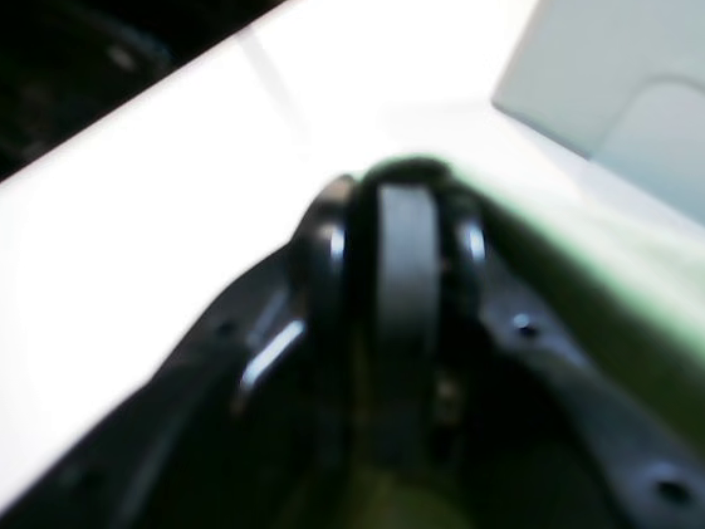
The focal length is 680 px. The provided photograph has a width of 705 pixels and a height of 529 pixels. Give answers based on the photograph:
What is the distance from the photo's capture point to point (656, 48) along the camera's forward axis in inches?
18.29

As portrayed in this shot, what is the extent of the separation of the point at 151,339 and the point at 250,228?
0.10 meters

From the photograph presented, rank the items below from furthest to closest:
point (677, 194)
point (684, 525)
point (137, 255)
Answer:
point (677, 194) > point (137, 255) > point (684, 525)

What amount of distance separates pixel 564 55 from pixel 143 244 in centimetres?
32.9

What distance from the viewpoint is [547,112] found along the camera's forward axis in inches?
20.95

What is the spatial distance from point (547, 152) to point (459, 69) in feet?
0.36

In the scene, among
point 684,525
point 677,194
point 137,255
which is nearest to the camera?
point 684,525

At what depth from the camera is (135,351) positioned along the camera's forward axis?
0.35 metres

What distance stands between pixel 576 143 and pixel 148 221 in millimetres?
332

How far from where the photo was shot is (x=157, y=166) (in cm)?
42.7

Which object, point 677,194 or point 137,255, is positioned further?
point 677,194

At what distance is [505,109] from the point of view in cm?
55.1

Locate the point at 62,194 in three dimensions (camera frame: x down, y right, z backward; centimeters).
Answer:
(-4.0, -16.6, -39.7)

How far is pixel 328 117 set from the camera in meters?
0.50

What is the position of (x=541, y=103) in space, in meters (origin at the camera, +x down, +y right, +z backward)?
(-0.126, 0.148, -0.530)

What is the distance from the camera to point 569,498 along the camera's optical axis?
6.8 cm

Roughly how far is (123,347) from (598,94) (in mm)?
376

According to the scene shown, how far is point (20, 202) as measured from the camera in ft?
1.27

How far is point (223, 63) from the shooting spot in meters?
0.51

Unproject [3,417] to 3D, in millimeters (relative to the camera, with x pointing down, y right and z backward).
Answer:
(69, -156, -311)

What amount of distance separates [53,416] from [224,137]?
0.22 m
